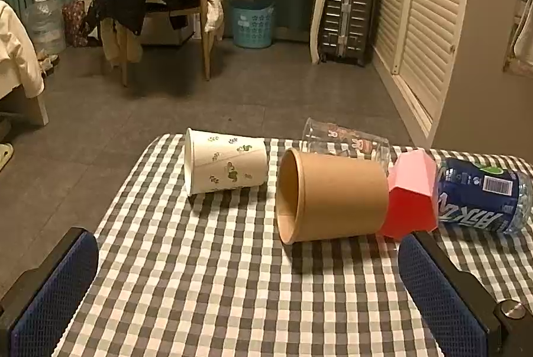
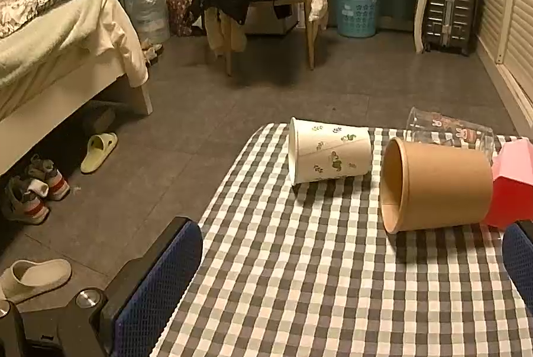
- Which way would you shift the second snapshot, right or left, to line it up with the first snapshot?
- Left.
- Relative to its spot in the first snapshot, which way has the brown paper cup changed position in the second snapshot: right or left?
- Right.
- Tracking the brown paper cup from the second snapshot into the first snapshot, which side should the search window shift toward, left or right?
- Left.
